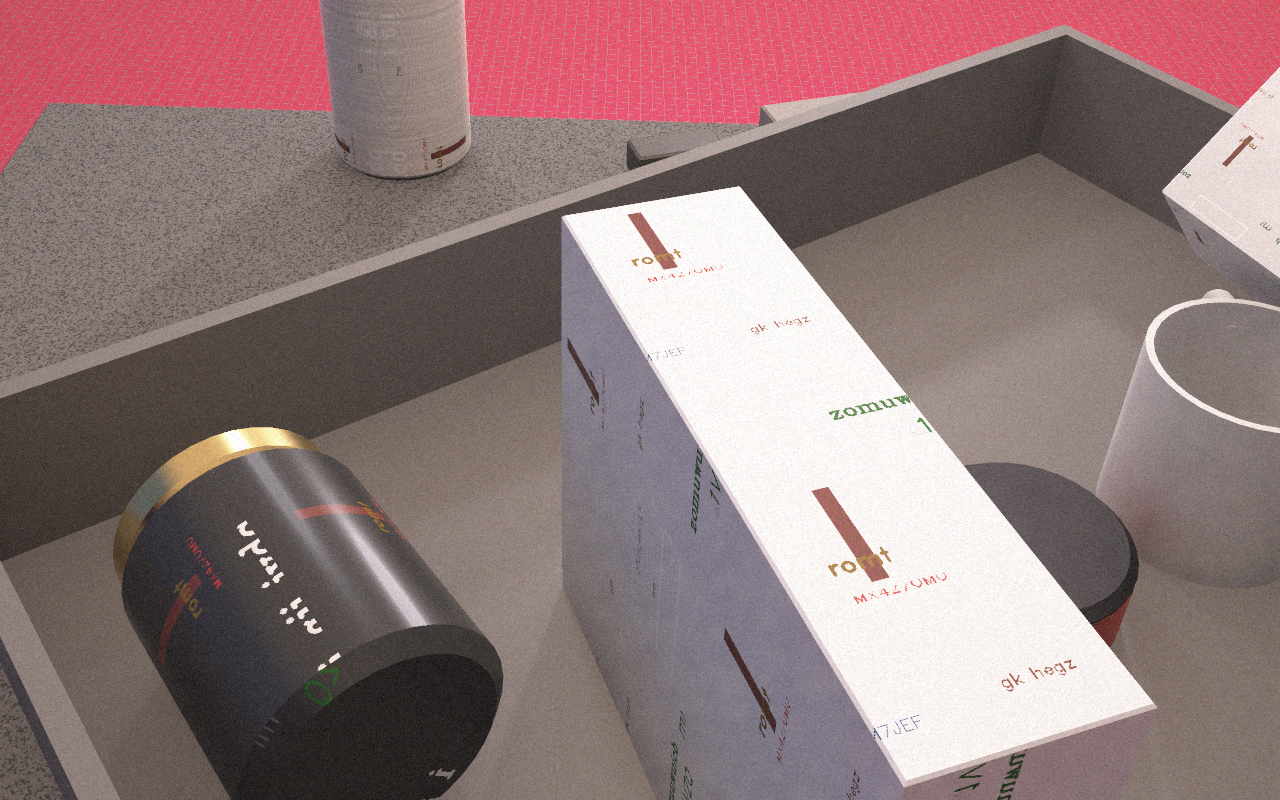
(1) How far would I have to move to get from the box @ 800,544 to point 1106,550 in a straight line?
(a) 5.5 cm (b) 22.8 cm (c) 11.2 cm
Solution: b
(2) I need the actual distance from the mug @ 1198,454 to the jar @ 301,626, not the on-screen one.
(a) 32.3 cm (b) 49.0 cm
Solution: a
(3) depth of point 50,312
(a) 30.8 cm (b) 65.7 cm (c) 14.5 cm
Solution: b
